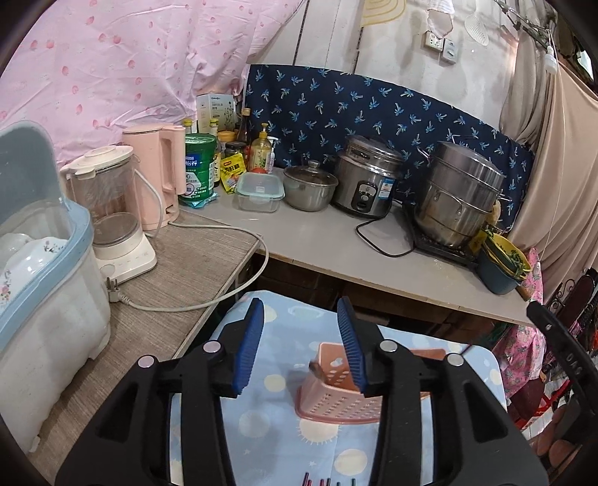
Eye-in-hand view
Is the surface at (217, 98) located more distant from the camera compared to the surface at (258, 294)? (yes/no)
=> Yes.
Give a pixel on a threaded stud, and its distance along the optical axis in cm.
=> This image doesn't seem to have a threaded stud in it.
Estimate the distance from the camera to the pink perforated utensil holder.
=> 22.5 centimeters.
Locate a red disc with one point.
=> This photo doesn't show any red disc.
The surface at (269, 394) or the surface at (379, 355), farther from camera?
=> The surface at (269, 394).
